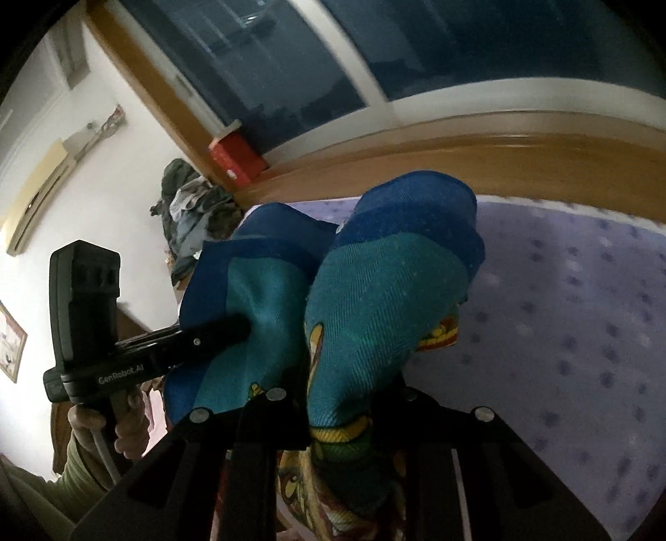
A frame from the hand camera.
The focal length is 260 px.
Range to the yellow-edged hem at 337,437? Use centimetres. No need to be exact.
~7 cm.
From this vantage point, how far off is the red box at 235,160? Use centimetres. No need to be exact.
~76 cm.
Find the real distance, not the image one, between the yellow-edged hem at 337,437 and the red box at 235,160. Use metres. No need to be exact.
~0.89 m.
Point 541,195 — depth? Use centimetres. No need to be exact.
~22 cm.
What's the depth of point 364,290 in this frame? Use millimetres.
~82 mm.
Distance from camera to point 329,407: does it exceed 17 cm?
No.
